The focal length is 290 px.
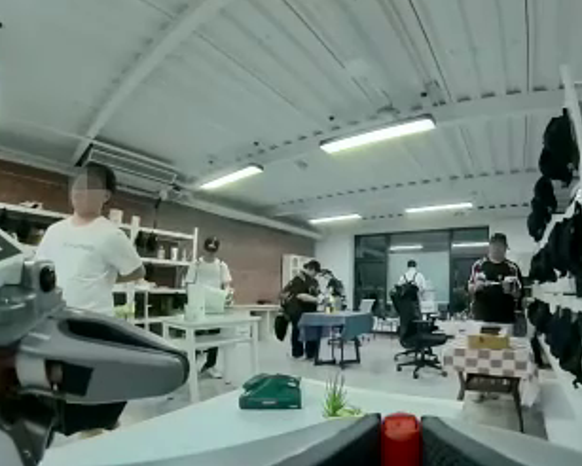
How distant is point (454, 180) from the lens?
3.911m

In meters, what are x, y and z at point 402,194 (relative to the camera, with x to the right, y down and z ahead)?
(1.800, -0.691, 4.529)

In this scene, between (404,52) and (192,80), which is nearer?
(404,52)

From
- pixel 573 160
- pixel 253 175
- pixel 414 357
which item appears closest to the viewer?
pixel 573 160

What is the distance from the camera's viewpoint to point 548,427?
1.013m

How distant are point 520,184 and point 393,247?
7.676 ft

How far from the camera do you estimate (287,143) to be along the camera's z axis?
3665 mm

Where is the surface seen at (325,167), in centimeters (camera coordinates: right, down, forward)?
(46.0, -94.4, 418.0)

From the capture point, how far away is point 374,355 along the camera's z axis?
3932 millimetres

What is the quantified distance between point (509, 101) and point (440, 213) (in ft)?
8.675

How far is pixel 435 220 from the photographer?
4.400m

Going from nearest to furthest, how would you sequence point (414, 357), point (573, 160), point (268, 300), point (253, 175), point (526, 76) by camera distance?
point (573, 160) → point (526, 76) → point (414, 357) → point (253, 175) → point (268, 300)

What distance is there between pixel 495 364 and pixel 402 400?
1.348 metres

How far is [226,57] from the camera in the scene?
7.767 feet

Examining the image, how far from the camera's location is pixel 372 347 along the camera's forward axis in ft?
14.669

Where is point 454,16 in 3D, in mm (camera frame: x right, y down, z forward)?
(930, -1515, 1515)

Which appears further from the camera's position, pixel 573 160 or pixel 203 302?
pixel 203 302

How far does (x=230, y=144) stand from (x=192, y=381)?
2.791 m

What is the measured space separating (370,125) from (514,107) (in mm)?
1469

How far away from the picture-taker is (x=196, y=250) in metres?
4.775

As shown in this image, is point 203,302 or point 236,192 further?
point 236,192

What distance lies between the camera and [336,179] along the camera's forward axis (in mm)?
4512

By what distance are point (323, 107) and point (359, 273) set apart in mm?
2933
